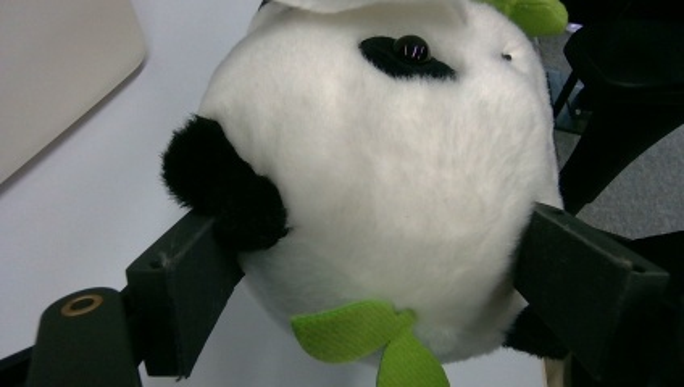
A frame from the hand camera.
the green leaf seen at x=363, y=334 observed depth: 8 centimeters
distance from camera to the black ear seen at x=215, y=183: 8 centimeters
deeper object, point x=139, y=299 vs point x=157, y=34: point x=157, y=34
point x=139, y=273 depth (from camera): 6 centimeters
